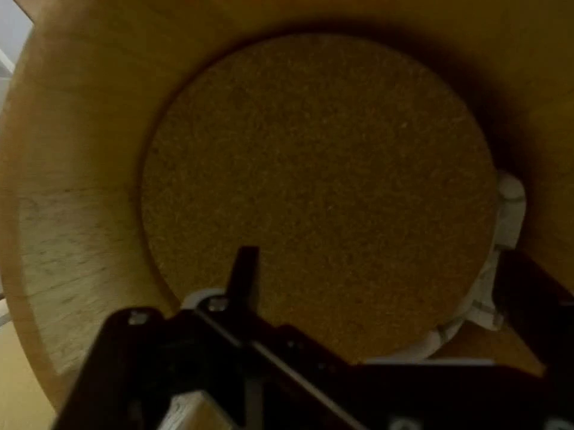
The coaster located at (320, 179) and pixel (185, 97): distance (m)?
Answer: 0.081m
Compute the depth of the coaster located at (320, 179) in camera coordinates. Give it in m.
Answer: 0.232m
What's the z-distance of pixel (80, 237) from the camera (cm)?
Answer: 21.8cm
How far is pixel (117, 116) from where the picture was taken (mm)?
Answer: 207mm
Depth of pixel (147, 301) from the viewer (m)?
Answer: 0.246m
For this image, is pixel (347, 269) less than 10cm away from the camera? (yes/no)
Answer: No
